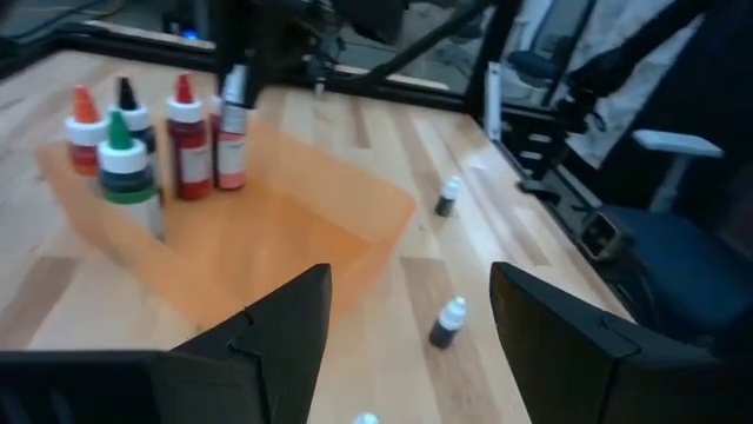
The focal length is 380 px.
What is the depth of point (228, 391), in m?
0.051
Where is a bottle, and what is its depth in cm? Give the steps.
Position in the image: (186, 125)
Edges: (180, 76), (196, 197)
Size in the image = sqrt((196 - 180)^2 + (197 - 76)^2) = 122 px
True size: about 11.7 cm
Distance = focal length * true size / size in the image = 380 * 11.7 / 122 = 36.4 cm
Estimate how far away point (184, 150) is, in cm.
35.0
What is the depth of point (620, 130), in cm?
242.1
